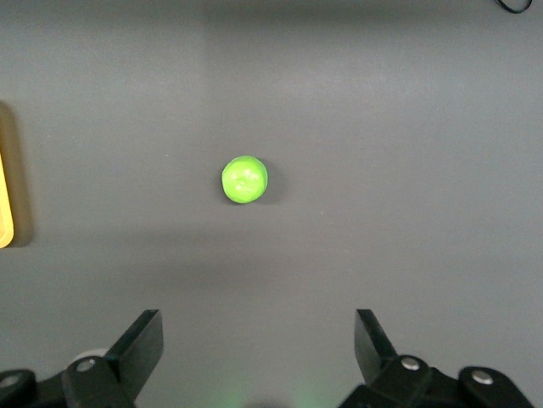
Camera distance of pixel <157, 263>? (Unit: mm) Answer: 618 mm
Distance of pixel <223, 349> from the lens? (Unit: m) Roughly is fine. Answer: 0.66 m
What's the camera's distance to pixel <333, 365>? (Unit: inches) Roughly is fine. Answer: 26 in
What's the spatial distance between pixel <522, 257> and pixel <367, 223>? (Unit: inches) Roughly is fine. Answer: 12 in
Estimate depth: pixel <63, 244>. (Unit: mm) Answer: 614 mm
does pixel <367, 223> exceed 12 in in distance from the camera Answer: yep
